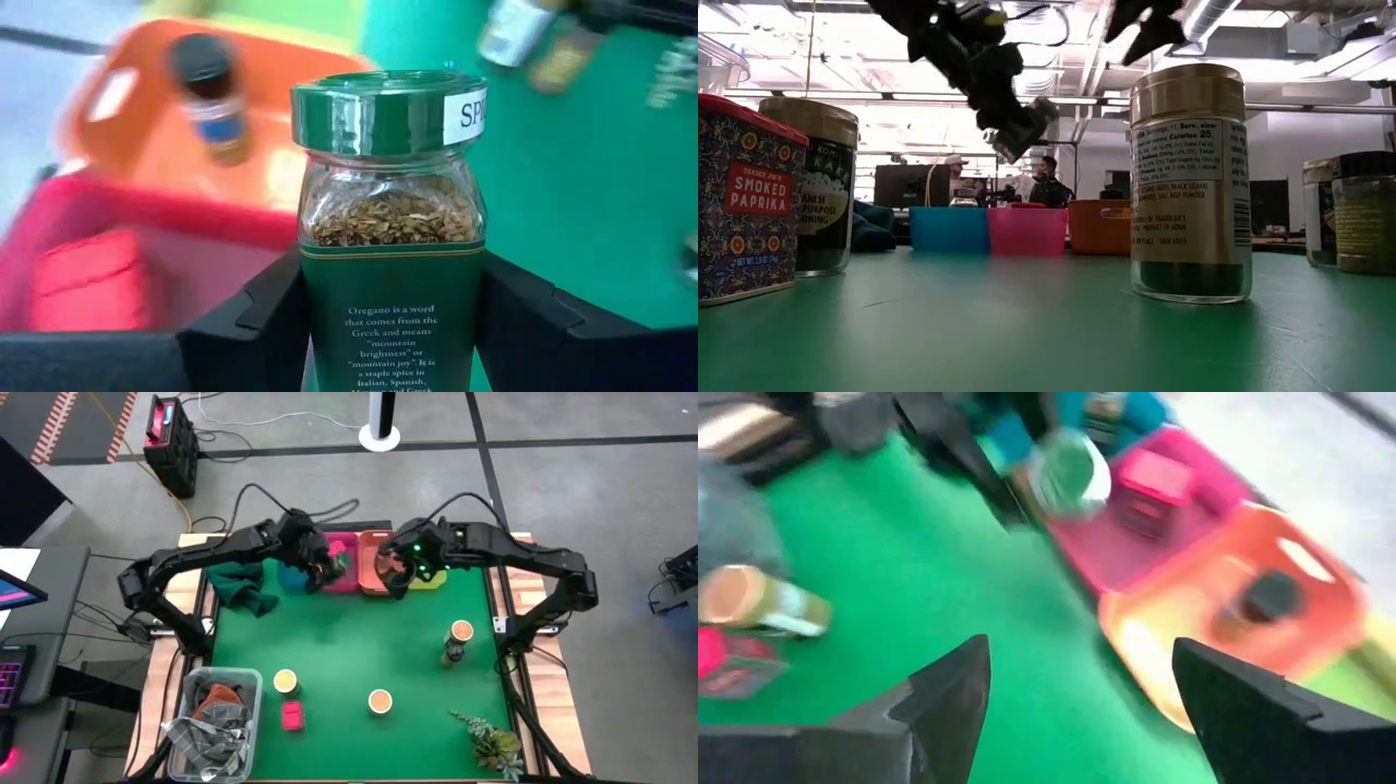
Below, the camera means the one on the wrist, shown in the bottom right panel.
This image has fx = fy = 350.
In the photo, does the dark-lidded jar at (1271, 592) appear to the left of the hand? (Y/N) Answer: N
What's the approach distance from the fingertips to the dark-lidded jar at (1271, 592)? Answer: 16.5cm
